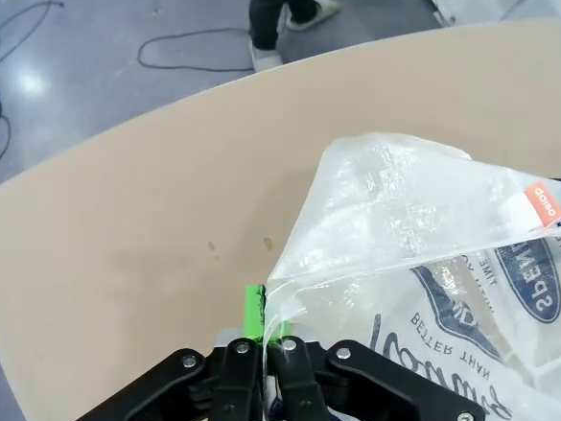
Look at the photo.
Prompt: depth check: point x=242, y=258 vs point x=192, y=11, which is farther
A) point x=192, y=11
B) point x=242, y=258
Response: A

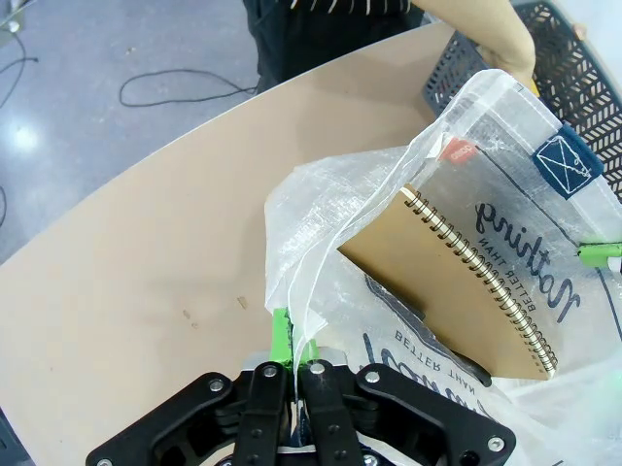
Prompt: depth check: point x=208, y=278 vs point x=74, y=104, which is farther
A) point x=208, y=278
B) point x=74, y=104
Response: B

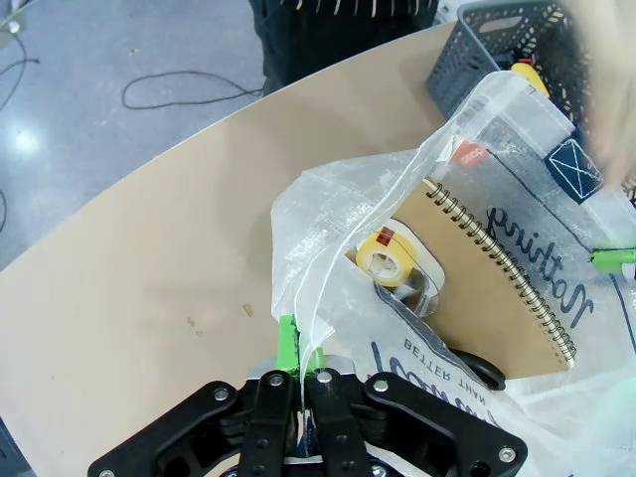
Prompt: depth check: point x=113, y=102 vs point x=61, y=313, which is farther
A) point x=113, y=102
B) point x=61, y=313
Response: A

